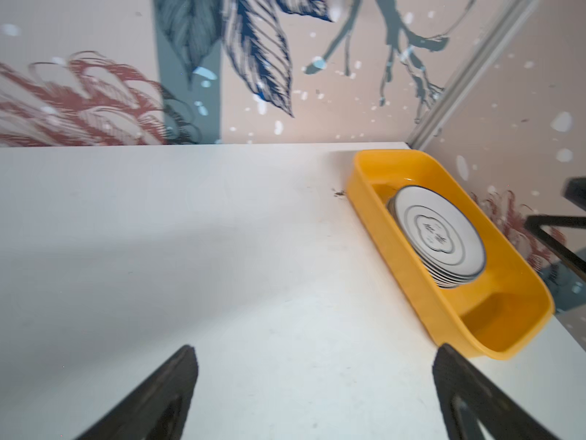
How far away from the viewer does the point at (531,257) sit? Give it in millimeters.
518mm
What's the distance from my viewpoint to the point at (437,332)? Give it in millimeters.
321mm
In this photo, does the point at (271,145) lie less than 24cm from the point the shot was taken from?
no
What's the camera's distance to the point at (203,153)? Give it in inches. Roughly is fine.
17in
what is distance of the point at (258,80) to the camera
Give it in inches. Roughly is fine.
16in
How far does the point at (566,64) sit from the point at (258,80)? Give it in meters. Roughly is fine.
0.58m
